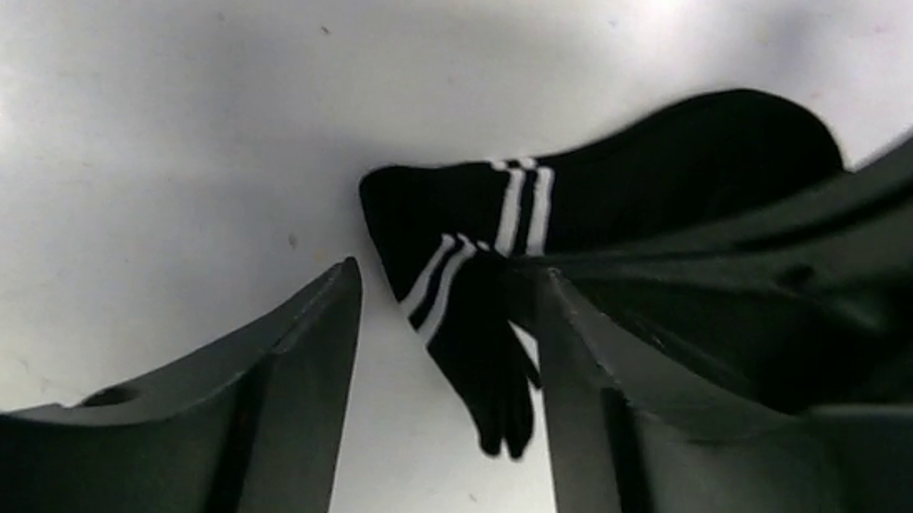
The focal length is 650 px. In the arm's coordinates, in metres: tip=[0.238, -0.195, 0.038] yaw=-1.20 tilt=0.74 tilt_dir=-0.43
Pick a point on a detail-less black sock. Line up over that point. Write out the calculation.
Detail-less black sock: pixel (717, 155)
Spot straight below the gripper: (390, 234)
Offset right in the image ≈ 0.118 m
Offset up in the image ≈ 0.005 m
Image right, in the arm's axes = (cos(yaw), sin(yaw)) = (cos(-1.20), sin(-1.20)) = (0.362, -0.932)
Image up, in the arm's axes = (-sin(yaw), cos(yaw)) = (0.932, 0.362)
Move = offset right × image right + offset up × image up = 0.118 × (0.362, -0.932) + 0.005 × (0.932, 0.362) = (0.047, -0.108) m
Target = tip + move = (0.238, -0.195) + (0.047, -0.108) = (0.285, -0.303) m
Length of the move = √(0.047² + (-0.108)²) = 0.118 m
Already lined up (within 0.02 m)? 0.118 ≥ 0.02, so no
